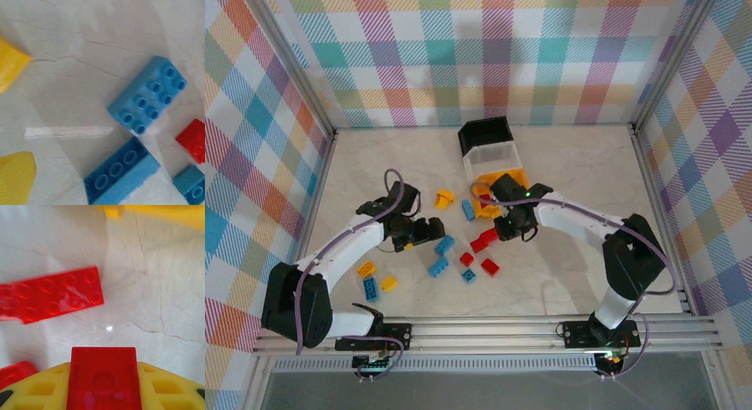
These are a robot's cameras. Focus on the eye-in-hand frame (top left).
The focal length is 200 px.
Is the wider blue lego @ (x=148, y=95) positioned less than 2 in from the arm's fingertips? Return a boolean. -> False
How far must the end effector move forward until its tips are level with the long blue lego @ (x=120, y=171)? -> About 1.9 in, forward only.
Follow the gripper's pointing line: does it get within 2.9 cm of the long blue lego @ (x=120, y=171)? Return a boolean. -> False
